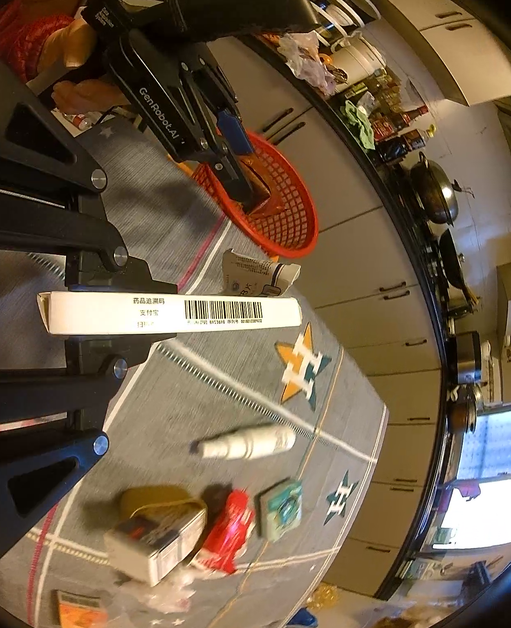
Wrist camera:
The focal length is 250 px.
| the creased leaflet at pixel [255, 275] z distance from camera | 134 mm |
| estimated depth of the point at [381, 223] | 756 mm |
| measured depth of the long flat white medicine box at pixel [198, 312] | 89 mm |
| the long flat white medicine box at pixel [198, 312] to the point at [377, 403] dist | 475 mm |
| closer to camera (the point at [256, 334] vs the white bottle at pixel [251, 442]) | the white bottle at pixel [251, 442] |
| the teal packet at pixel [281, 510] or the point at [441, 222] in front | the teal packet at pixel [281, 510] |
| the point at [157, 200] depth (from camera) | 191 mm |
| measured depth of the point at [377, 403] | 438 mm |
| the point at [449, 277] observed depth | 978 mm |
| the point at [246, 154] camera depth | 171 mm |
